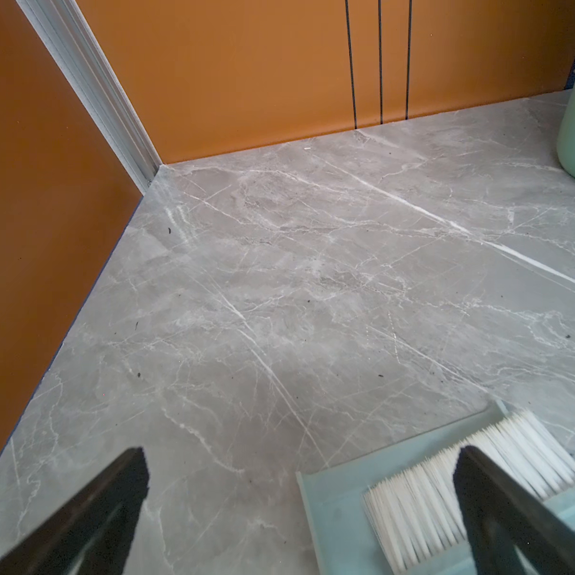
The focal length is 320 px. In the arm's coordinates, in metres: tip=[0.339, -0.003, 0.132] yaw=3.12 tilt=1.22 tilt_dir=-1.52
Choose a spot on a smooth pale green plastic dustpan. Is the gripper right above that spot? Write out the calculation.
Smooth pale green plastic dustpan: pixel (346, 546)
Where the gripper would land: (340, 530)
Error right in the picture ≈ 0.002 m
Error up in the picture ≈ -0.007 m
Picture right, in the arm's axes = (cos(yaw), sin(yaw)) = (cos(3.12), sin(3.12)) = (-1.000, 0.022)
Picture up, in the arm's axes = (-sin(yaw), cos(yaw)) = (-0.022, -1.000)
Move = error right × picture right + error up × picture up = 0.002 × (-1.000, 0.022) + (-0.007) × (-0.022, -1.000) = (-0.002, 0.007) m
Goal = tip + move = (0.339, -0.003) + (-0.002, 0.007) = (0.337, 0.004) m
Length of the move = √((-0.002)² + 0.007²) = 0.007 m
Lined up (within 0.02 m)? 0.007 < 0.02, so yes
